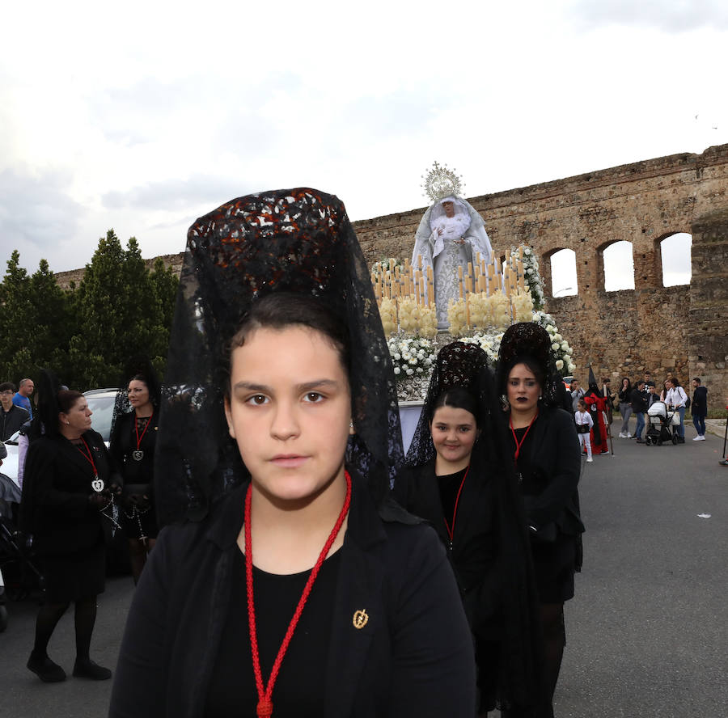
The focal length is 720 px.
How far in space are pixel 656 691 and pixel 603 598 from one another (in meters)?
1.73

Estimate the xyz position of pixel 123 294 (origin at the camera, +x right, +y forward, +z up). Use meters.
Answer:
(-7.23, 21.53, 1.93)

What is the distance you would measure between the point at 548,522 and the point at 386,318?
14.0 feet

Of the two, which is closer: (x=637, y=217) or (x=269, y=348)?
(x=269, y=348)

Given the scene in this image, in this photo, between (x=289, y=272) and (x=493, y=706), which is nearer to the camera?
(x=289, y=272)

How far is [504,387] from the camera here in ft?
13.1

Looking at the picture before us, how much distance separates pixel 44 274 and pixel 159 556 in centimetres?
2297

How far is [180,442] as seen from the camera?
1.59 metres

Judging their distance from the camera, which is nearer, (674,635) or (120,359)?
(674,635)

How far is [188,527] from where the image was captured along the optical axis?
154 cm

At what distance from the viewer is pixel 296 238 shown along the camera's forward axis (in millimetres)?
1527

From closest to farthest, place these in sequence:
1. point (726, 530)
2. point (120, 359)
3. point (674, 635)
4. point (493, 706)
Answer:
point (493, 706), point (674, 635), point (726, 530), point (120, 359)

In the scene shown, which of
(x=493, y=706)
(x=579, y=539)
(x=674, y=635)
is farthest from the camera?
(x=674, y=635)

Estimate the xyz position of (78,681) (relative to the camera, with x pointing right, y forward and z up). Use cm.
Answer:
(-183, 458, -206)

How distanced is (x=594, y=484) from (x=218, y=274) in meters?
10.7

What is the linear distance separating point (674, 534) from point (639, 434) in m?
10.6

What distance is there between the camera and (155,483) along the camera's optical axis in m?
1.62

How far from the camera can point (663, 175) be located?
2400cm

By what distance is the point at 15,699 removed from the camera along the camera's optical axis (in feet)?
14.2

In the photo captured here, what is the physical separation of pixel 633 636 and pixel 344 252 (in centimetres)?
439

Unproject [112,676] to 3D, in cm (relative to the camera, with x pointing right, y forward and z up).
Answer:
(-162, 460, -204)

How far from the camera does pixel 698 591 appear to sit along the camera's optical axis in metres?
5.75

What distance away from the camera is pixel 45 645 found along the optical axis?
4.62m
